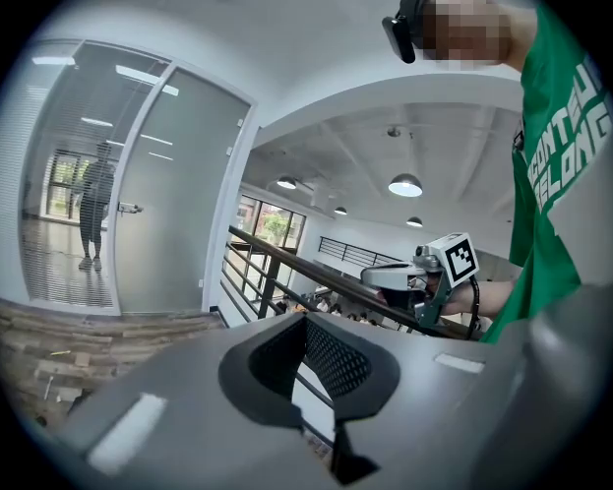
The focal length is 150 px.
Distance of pixel (184, 182) from the lens?
1.0 meters.
When you look at this photo, can you tell me which of the two, pixel (362, 226) or pixel (176, 195), is positioned farther away from the camera that took it?
Pixel (362, 226).
Compute the depth of pixel (180, 157) in camera coordinates.
0.9 meters.
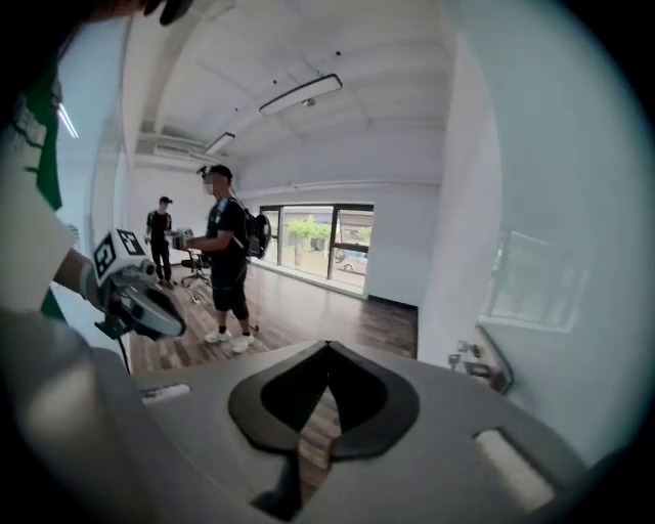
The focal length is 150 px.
Distance of pixel (265, 194) from the lens?
3.5 meters.
When you look at this photo, can you tell me which of the two, pixel (391, 239) or pixel (332, 226), is positioned farther away from the camera that took it?
Pixel (332, 226).
Compute the depth of pixel (293, 180) in camera coordinates.
3.0 meters.
